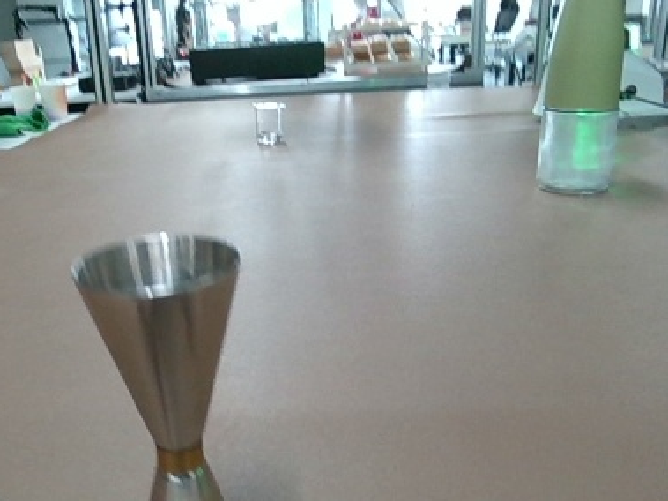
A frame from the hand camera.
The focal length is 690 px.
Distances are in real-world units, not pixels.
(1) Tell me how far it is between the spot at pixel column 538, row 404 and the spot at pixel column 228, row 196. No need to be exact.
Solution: 50 cm
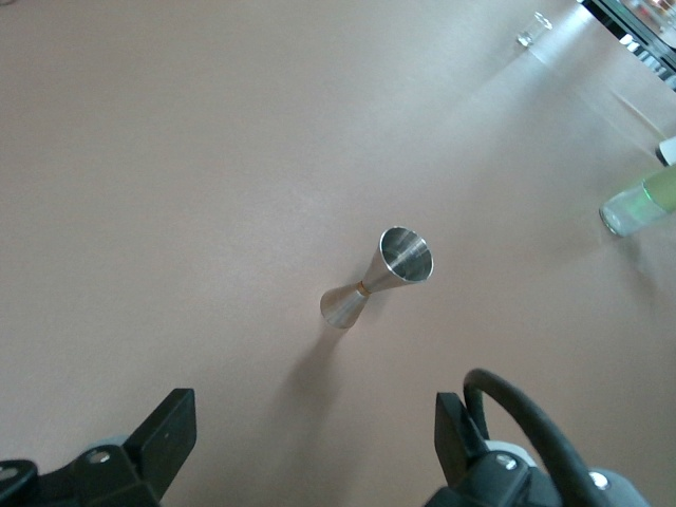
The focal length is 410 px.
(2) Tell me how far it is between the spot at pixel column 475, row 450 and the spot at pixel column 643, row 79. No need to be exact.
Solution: 177 cm
